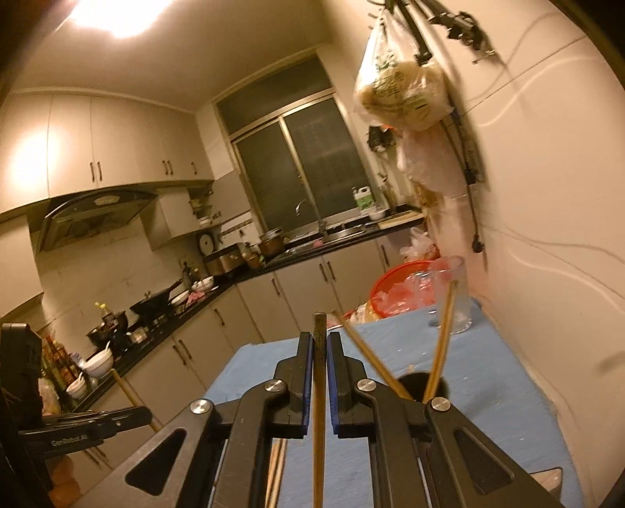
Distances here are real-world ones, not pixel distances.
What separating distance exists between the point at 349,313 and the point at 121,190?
4.821ft

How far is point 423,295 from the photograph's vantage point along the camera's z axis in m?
0.747

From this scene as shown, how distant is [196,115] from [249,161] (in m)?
0.879

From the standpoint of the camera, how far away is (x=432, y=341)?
45.2cm

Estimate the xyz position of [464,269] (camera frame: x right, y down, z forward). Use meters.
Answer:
(0.287, -0.013, 0.404)

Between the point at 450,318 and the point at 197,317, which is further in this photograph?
the point at 197,317

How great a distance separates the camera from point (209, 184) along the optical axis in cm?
208.6

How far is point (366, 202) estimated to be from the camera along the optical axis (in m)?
1.932

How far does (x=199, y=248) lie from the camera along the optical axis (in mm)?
2122

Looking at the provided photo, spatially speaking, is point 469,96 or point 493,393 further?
point 469,96

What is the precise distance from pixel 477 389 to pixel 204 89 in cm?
268.3

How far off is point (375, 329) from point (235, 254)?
143.3cm

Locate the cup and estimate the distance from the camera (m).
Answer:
[413, 385], 0.267 m

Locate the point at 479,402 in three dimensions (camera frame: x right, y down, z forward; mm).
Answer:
(248, 191, 265)

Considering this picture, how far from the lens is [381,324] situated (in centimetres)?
59.3

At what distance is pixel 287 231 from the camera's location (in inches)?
88.18

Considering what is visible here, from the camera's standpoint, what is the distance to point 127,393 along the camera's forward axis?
72.6cm

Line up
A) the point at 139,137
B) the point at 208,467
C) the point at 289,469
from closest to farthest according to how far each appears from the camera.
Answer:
the point at 208,467 → the point at 289,469 → the point at 139,137
